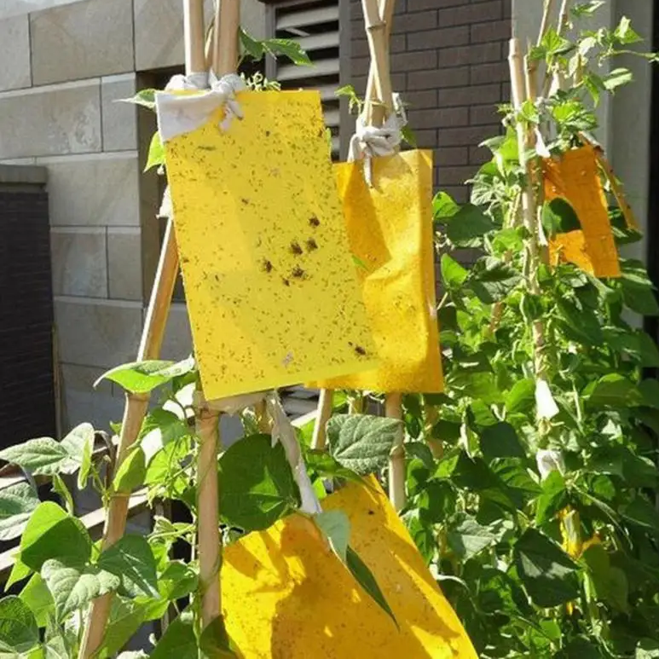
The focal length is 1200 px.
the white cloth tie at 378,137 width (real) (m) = 0.05
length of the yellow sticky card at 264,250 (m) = 0.25
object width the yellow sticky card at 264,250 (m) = 0.14
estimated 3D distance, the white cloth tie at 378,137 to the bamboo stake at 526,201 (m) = 0.41
